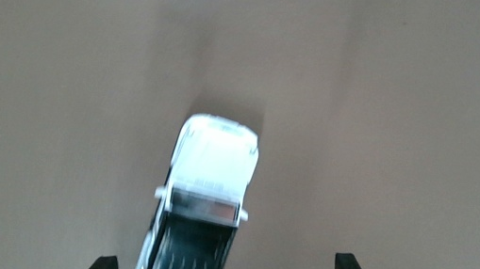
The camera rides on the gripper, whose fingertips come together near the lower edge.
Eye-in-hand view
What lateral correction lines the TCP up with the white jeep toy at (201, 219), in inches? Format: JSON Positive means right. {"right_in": -0.7}
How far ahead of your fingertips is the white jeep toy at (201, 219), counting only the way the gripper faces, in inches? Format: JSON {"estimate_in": 1.8}
